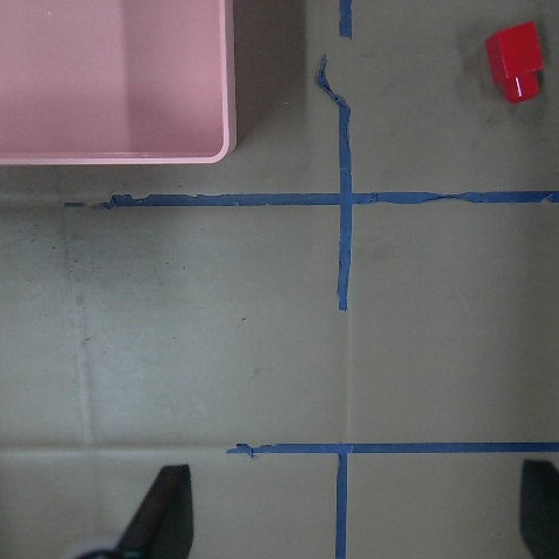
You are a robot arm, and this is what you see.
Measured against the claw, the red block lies right.
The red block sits 16.8 inches from the camera.
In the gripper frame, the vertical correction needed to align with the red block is 8.1 inches up.
